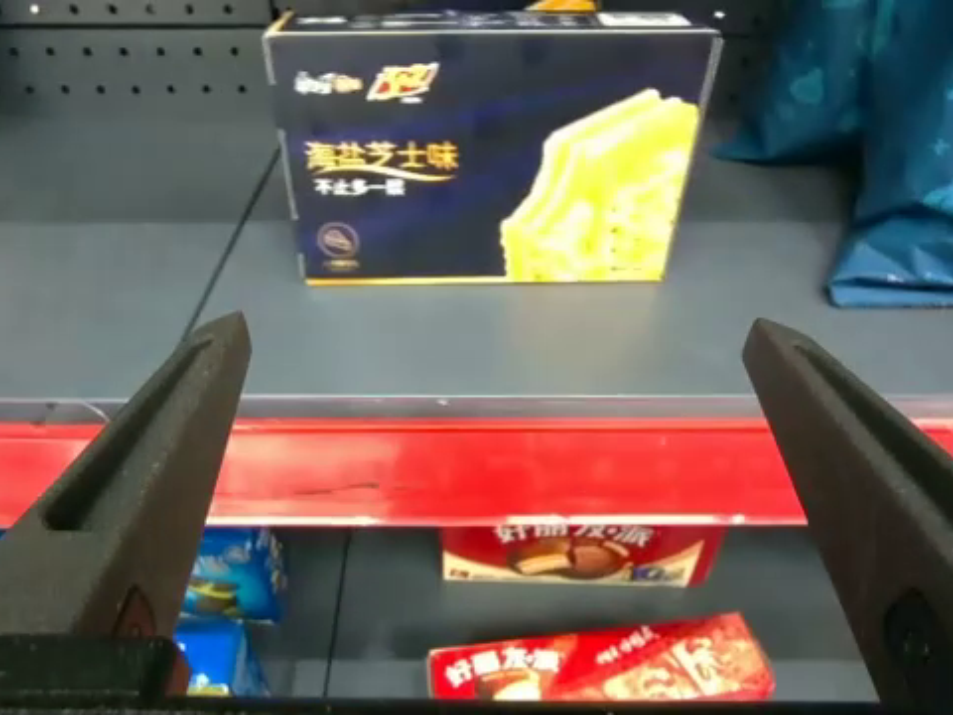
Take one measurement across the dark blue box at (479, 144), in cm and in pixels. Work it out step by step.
Real size ≈ 15.7 cm
Opposite edges: (281, 146), (694, 142)
Size in the image = sqrt((694 - 281)^2 + (146 - 142)^2) = 413 px
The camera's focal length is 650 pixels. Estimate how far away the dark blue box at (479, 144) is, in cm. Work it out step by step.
Distance from the camera = focal length * real size / size in the image = 650 * 15.7 / 413 = 24.7 cm
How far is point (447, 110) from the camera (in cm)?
23.7
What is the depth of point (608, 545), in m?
0.549
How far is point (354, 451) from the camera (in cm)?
22.9
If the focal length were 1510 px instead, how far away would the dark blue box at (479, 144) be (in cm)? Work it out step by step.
Distance from the camera = focal length * real size / size in the image = 1510 * 15.7 / 413 = 57.4 cm
